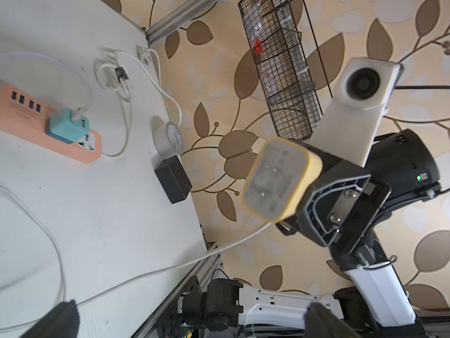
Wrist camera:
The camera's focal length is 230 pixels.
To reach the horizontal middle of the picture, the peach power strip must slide right.
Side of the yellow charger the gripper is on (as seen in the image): left
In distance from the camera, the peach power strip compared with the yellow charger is farther.
